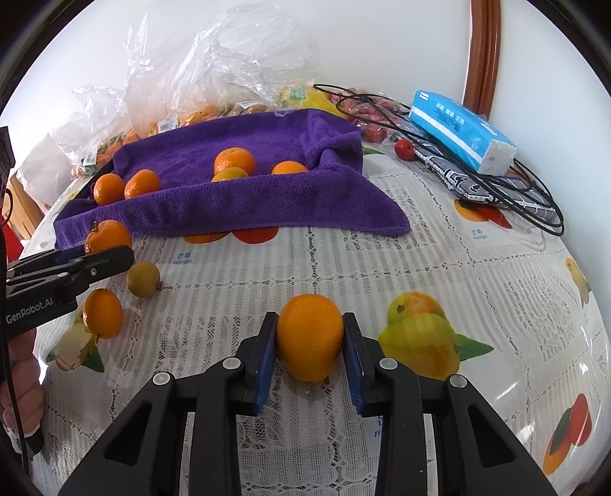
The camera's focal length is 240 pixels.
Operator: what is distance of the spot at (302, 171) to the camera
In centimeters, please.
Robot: 17.3 centimeters
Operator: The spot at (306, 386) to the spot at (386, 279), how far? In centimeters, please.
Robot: 8.3 centimeters
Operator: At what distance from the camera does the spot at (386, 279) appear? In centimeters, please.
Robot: 14.6 centimeters
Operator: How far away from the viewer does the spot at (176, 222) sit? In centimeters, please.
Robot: 16.5 centimeters
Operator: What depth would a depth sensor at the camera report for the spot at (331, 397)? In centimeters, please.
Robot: 9.8 centimeters
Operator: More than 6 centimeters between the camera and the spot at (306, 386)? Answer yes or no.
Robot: yes
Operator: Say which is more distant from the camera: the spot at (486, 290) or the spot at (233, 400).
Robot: the spot at (486, 290)
